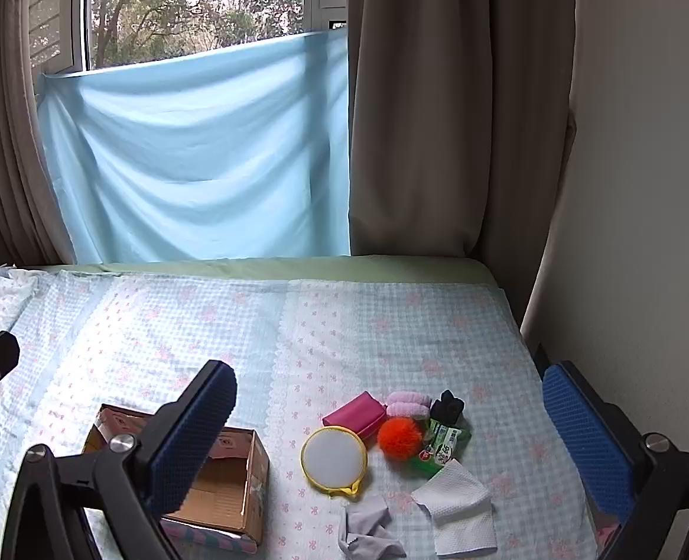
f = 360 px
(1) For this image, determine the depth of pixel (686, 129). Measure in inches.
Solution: Roughly 13.2 in from the viewpoint.
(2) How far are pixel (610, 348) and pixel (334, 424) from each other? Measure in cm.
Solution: Approximately 58.2 cm.
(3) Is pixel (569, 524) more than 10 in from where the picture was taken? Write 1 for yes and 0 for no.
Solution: 1
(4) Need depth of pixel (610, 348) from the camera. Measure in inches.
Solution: Pixel (610, 348) sits about 23.8 in away.
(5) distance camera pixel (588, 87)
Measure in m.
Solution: 0.593 m or so.
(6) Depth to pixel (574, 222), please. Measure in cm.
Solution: It's roughly 74.4 cm from the lens.
